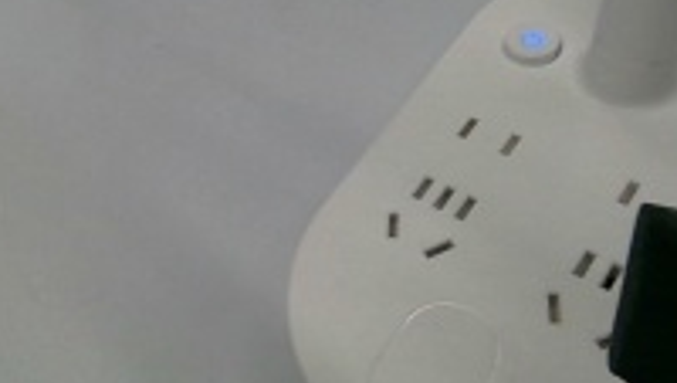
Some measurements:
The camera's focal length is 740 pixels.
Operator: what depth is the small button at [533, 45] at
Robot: It's about 0.230 m away.
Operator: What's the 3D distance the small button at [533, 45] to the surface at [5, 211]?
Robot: ~0.190 m
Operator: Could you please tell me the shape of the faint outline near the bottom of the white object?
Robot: The faint outline is round.
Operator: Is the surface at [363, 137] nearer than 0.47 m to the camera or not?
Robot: Yep
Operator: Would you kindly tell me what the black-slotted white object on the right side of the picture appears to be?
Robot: A power strip or socket base
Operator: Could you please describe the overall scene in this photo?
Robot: A white power strip or socket base with rounded corners rests on a plain, pale grey surface. It has groups of dark slots, a round button lit in blue, and a pale post rising near the top right. A black object covers part of it at the right edge.
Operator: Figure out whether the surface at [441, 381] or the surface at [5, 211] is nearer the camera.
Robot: The surface at [441, 381] sits closer.
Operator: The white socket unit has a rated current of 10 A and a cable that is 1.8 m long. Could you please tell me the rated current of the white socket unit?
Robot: The rated current of the white socket unit is 10 A.
